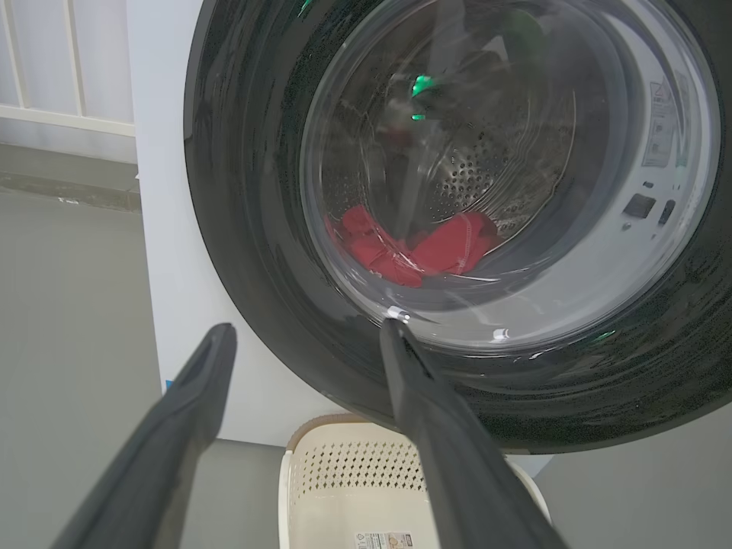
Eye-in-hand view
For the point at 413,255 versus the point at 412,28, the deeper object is the point at 413,255.
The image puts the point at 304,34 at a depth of 26 centimeters.
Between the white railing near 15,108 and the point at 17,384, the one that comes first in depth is the point at 17,384.
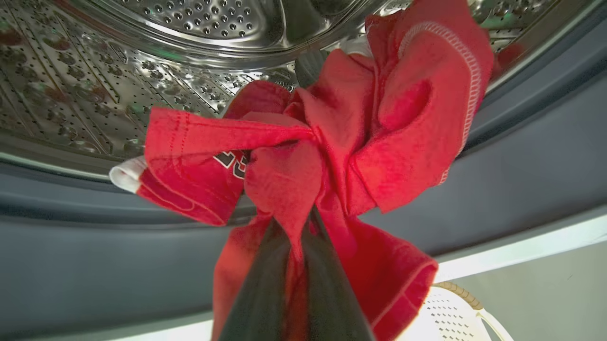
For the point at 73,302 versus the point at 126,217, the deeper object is the point at 126,217.
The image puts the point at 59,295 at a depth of 9 centimeters.
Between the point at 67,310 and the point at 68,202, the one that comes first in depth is the point at 67,310.
